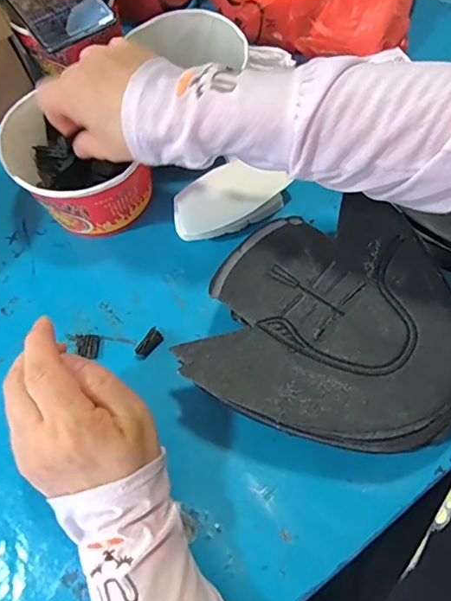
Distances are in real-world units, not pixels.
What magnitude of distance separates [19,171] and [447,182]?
0.322 meters

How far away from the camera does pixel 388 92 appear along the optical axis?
25.8cm

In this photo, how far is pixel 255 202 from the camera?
0.414 meters

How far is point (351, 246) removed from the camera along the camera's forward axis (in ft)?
1.175

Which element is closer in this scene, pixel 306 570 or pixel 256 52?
pixel 306 570

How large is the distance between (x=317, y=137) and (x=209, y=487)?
0.247 metres

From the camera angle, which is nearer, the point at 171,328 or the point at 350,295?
the point at 350,295

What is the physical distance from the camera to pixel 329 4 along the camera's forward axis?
1.520ft

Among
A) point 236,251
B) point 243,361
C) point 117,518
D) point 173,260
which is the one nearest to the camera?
point 117,518

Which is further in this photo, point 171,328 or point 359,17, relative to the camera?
point 359,17

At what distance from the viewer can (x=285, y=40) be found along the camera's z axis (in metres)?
0.495

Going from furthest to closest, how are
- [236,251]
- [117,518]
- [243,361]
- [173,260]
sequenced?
[173,260]
[236,251]
[243,361]
[117,518]

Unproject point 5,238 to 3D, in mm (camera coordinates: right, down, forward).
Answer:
(-200, -58, 453)

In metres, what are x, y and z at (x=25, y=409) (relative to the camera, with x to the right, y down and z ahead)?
(-0.112, 0.061, 0.287)

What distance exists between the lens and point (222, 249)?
428mm

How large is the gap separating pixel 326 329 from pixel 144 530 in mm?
166

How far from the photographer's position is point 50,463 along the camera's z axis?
11.15 inches

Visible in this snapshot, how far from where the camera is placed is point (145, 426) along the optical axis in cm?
30.7

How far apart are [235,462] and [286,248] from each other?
0.159m

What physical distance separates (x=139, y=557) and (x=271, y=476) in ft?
0.349

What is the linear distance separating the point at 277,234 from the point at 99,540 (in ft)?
0.760

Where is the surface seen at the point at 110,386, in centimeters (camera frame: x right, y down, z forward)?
(-6.8, 5.1, 30.0)

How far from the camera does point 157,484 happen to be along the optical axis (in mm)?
309
